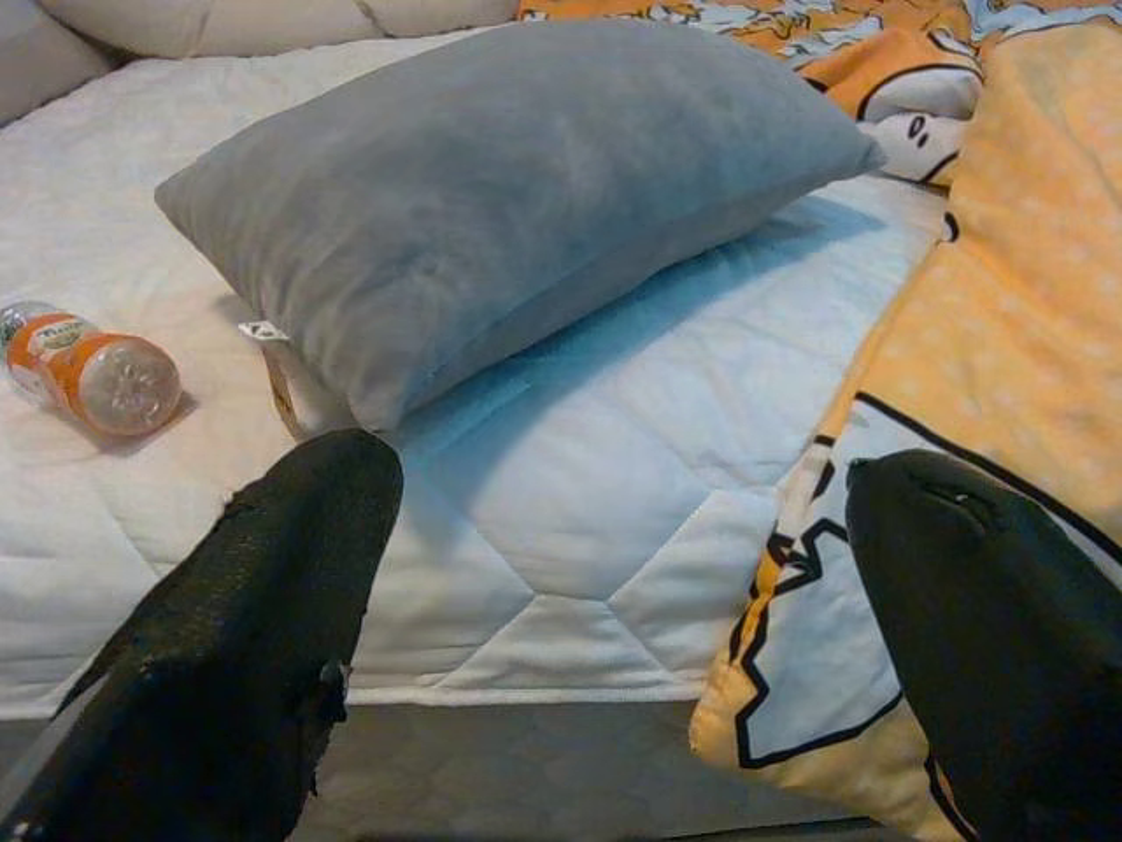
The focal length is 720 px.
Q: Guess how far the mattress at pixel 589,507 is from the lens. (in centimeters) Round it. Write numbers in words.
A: Thirty-seven centimetres.
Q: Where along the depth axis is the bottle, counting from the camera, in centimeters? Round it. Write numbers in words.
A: Thirty-eight centimetres.
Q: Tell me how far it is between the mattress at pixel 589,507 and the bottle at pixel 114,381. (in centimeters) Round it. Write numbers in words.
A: Twenty-six centimetres.
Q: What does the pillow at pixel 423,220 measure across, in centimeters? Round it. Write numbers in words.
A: Seventeen centimetres.
